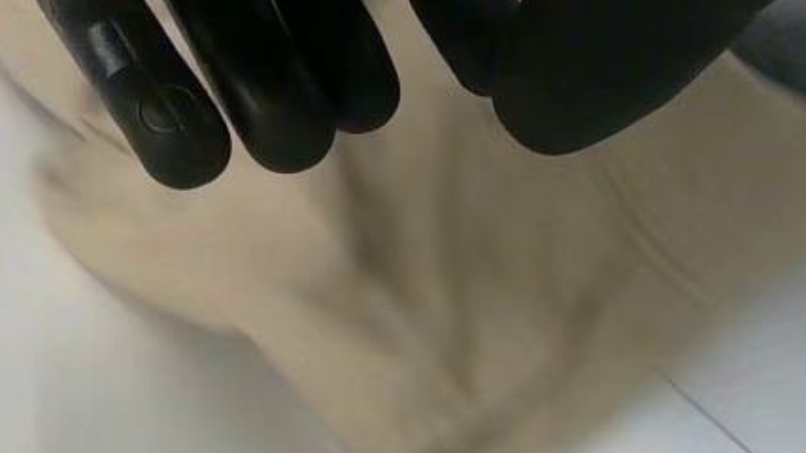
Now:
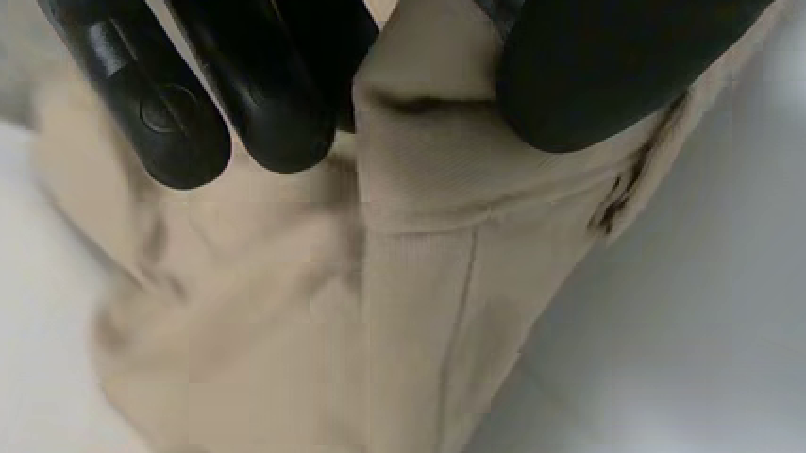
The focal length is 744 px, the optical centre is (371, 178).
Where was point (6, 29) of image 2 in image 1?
out of view
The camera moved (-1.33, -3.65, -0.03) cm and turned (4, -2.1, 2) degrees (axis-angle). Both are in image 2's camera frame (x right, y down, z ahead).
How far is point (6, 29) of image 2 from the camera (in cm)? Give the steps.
Match in image 1: out of view, so can't triangulate
Estimated depth ~ 46.3 cm
